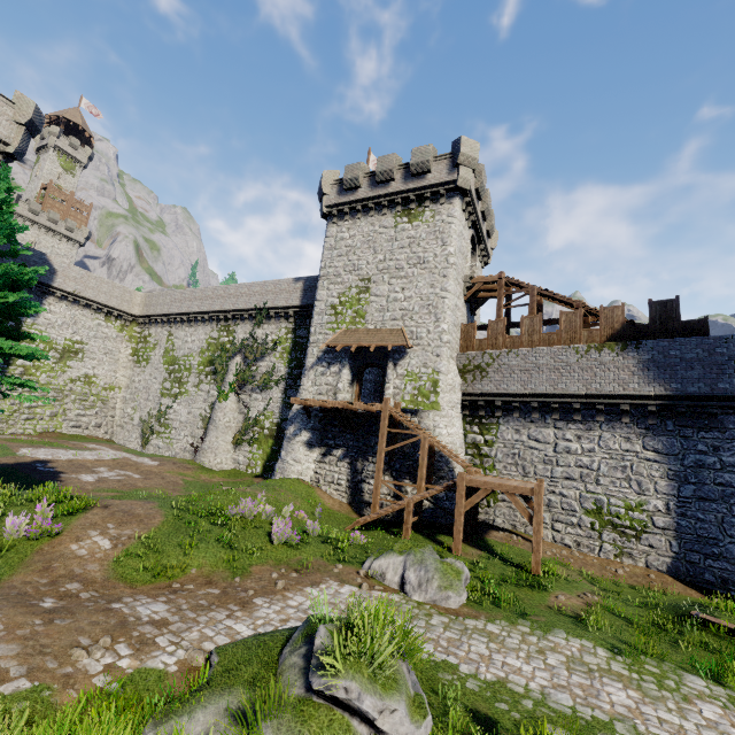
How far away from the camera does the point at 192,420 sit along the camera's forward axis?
33031 mm

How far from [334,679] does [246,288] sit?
32.0m

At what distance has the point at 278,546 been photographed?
1357 cm

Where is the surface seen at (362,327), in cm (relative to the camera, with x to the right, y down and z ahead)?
(-34, -258, 2397)

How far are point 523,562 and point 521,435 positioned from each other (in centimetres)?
693

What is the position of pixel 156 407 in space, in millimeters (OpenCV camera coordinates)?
(-20375, 3831, 35531)

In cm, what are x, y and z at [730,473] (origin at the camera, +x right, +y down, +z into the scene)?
(1450, 424, 1466)

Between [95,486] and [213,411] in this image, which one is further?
[213,411]

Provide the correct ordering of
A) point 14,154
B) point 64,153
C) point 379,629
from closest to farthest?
1. point 379,629
2. point 14,154
3. point 64,153

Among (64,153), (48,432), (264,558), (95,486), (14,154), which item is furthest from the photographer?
(64,153)

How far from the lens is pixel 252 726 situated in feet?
16.5

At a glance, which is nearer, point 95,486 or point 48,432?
point 95,486

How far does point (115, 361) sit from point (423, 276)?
33649 mm

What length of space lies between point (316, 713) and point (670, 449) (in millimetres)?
17693

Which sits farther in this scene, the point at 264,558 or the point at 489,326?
the point at 489,326

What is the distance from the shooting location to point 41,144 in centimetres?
6481

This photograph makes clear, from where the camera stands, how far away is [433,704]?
21.7ft

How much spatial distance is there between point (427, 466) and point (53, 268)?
36.7m

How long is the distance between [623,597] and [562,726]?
31.0 ft

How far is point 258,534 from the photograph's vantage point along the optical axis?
1409 cm

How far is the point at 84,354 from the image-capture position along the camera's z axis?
3553 centimetres

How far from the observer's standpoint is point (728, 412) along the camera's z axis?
1509cm

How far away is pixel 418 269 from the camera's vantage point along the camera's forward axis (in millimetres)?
23141
